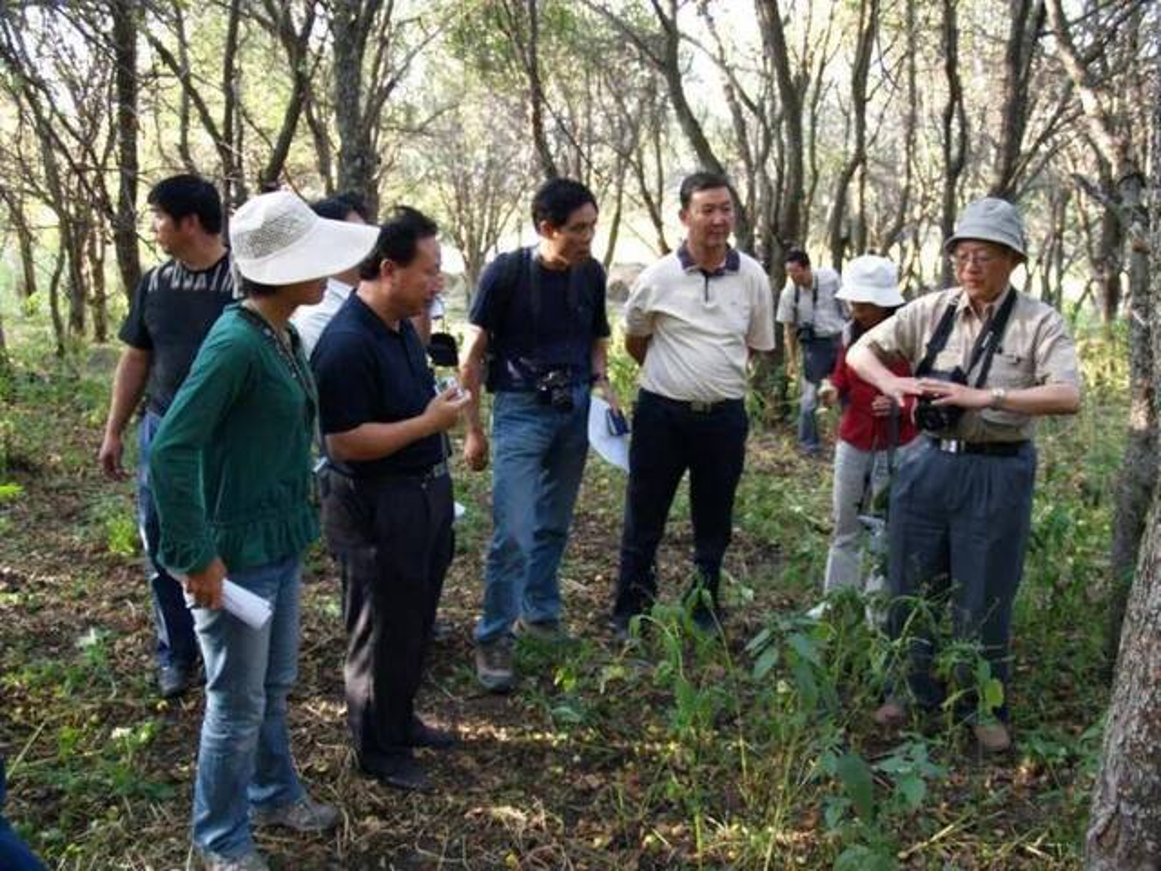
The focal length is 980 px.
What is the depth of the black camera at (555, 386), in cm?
379.5
